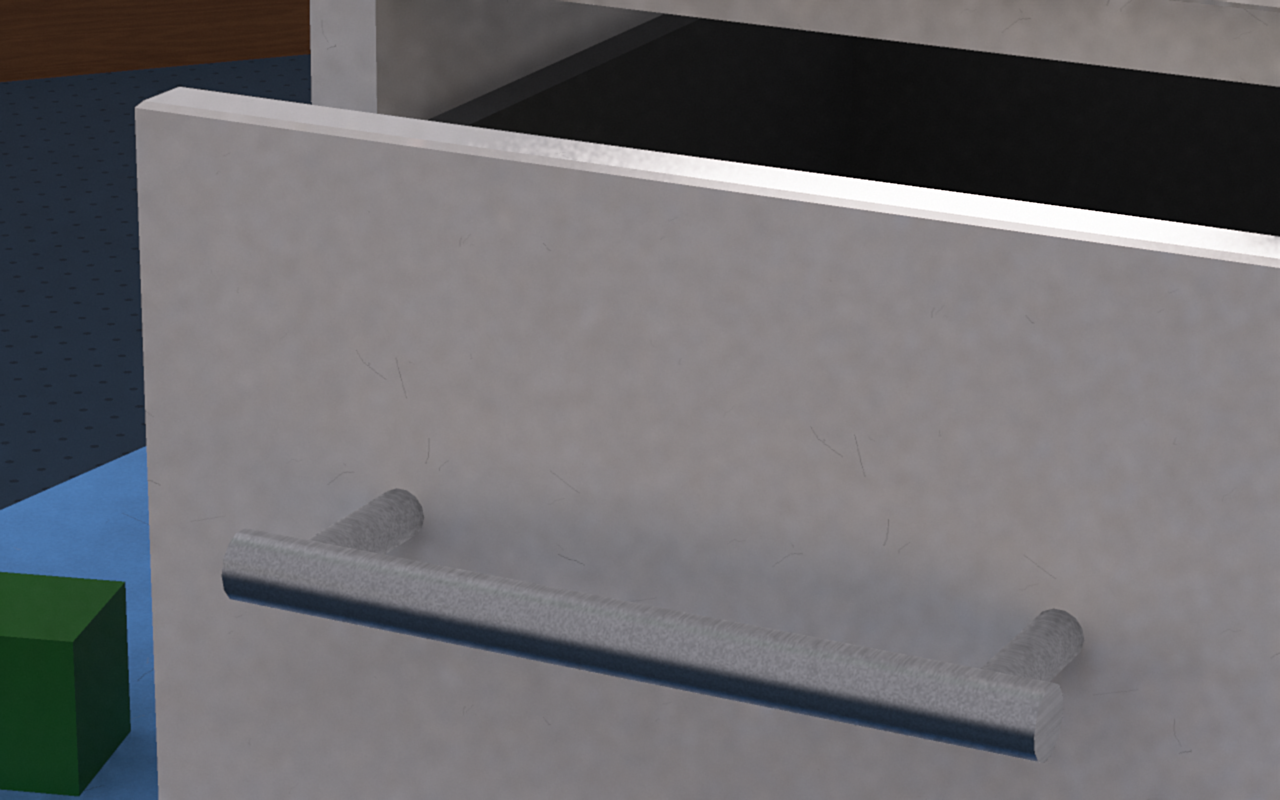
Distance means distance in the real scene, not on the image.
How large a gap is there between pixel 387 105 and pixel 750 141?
0.122 metres

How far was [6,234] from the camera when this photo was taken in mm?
3472

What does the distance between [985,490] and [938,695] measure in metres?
0.039

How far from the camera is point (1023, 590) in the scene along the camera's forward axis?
54.6 centimetres

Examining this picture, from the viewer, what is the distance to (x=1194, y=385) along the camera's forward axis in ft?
1.723

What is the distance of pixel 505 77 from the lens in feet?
2.343

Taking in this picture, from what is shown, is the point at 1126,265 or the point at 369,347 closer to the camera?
the point at 1126,265

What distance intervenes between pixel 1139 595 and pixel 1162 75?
27.0 centimetres

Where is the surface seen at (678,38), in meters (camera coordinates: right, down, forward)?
(0.007, -0.069, 0.740)

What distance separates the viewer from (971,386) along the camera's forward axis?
54.1 centimetres

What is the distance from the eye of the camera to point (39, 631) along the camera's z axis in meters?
0.664

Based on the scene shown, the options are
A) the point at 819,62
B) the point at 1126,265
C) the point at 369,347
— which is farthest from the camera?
the point at 819,62

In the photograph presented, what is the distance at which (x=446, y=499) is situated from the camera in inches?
23.08

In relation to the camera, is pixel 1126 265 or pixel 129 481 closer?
pixel 1126 265

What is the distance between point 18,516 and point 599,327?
269mm

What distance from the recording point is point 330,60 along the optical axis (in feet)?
2.211

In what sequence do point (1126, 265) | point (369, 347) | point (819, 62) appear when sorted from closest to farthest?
point (1126, 265) → point (369, 347) → point (819, 62)

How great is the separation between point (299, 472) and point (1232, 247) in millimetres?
157

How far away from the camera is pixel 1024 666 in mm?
527

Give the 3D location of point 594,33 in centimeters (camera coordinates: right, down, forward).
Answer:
(-0.9, -7.1, 74.5)

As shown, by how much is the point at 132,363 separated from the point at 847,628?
8.527 ft

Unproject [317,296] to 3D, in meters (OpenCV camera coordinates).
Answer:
(-0.049, -0.016, 0.586)
